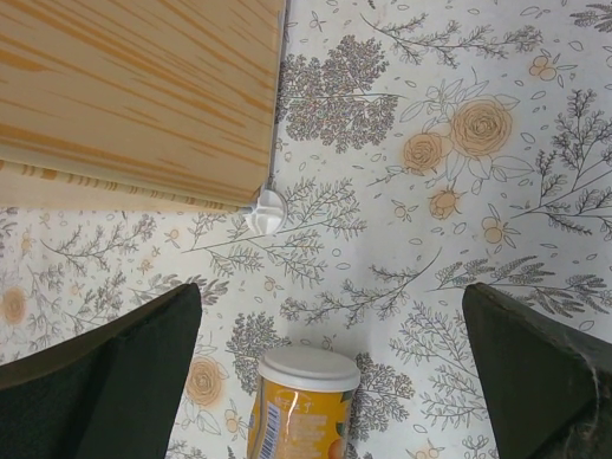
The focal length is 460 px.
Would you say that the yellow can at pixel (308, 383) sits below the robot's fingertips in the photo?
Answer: yes
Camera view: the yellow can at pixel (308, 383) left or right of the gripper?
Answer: left
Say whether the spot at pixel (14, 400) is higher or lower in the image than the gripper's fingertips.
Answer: lower
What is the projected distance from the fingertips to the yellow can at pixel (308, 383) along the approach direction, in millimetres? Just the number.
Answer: 25
